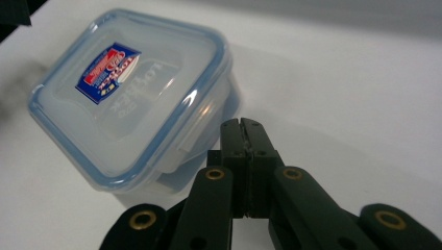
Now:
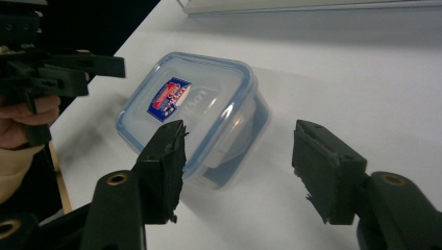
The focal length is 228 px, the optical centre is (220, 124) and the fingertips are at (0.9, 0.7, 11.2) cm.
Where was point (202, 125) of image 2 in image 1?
[156, 112]
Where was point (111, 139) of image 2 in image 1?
[19, 117]
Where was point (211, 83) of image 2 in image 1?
[169, 55]
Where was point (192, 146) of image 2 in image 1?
[139, 142]
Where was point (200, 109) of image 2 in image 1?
[153, 90]
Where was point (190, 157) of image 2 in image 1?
[136, 159]
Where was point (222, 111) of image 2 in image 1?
[185, 96]
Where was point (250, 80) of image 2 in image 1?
[225, 55]
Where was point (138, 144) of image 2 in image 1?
[57, 131]
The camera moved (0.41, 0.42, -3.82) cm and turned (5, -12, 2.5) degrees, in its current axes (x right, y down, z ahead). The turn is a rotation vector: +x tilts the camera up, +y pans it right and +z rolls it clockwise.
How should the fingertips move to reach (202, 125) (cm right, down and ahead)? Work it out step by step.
Same point in image 1: (156, 112)
Lens distortion: small
Corrected for the turn = (156, 112) rotated by (-5, 12, -2.5) degrees = (205, 134)
Disparity in y = 134 - 125 = 9 px, too small to triangulate
Depth ≈ 14.5 cm
Right of the camera = (x - centre x) · depth / focal length = (202 - 220) · 14.5 / 228 = -1.1 cm
Down from the camera = (y - centre y) · depth / focal length = (125 - 124) · 14.5 / 228 = 0.1 cm
From the fingertips = (right, down, depth) - fingertips = (-1.1, 0.1, 14.5) - (0.9, 0.7, 11.2) = (-2.0, -0.6, 3.3) cm
Would closing now pinch that exact spot? no
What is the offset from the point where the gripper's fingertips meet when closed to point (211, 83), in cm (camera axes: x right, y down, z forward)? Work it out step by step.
Same point in image 1: (169, 55)
Lens distortion: small
Corrected for the turn = (169, 55) rotated by (-5, 12, -2.5) degrees = (216, 79)
Disparity in x = 216 - 211 = 5 px, too small to triangulate
Depth ≈ 16.1 cm
Right of the camera = (x - centre x) · depth / focal length = (211 - 220) · 16.1 / 228 = -0.6 cm
Down from the camera = (y - centre y) · depth / focal length = (83 - 124) · 16.1 / 228 = -2.9 cm
From the fingertips = (right, down, depth) - fingertips = (-0.6, -2.9, 16.1) - (0.9, 0.7, 11.2) = (-1.5, -3.6, 4.9) cm
Would closing now pinch that exact spot? no
